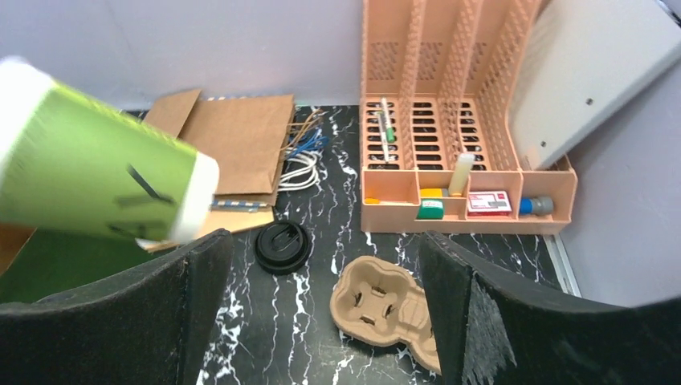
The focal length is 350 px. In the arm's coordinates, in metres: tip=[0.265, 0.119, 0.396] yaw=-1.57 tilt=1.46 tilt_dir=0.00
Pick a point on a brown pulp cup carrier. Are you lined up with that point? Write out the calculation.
Brown pulp cup carrier: pixel (379, 306)
Where the gripper would land if it went straight down: (347, 367)
Offset right in the image ≈ 0.048 m
Offset up in the image ≈ 0.074 m
Image right, in the arm's axes = (cos(yaw), sin(yaw)) = (cos(-1.57), sin(-1.57)) = (0.001, -1.000)
Image up, in the arm's axes = (-sin(yaw), cos(yaw)) = (1.000, 0.001)
Move = offset right × image right + offset up × image up = 0.048 × (0.001, -1.000) + 0.074 × (1.000, 0.001) = (0.074, -0.048) m
New position = tip + move = (0.265, 0.119) + (0.074, -0.048) = (0.339, 0.071) m
Distance to move = √(0.074² + (-0.048)²) = 0.088 m
Lined up (within 0.02 m)? 0.088 ≥ 0.02, so no
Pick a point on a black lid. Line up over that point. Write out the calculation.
Black lid: pixel (282, 240)
Where the gripper would land if it went straight down: (347, 367)
Offset right in the image ≈ -0.097 m
Offset up in the image ≈ 0.178 m
Image right, in the arm's axes = (cos(yaw), sin(yaw)) = (cos(-1.57), sin(-1.57)) = (0.001, -1.000)
Image up, in the arm's axes = (-sin(yaw), cos(yaw)) = (1.000, 0.001)
Move = offset right × image right + offset up × image up = -0.097 × (0.001, -1.000) + 0.178 × (1.000, 0.001) = (0.178, 0.097) m
New position = tip + move = (0.265, 0.119) + (0.178, 0.097) = (0.443, 0.216) m
Distance to move = √(0.178² + 0.097²) = 0.203 m
Lined up before moving (within 0.02 m)? 0.203 ≥ 0.02, so no
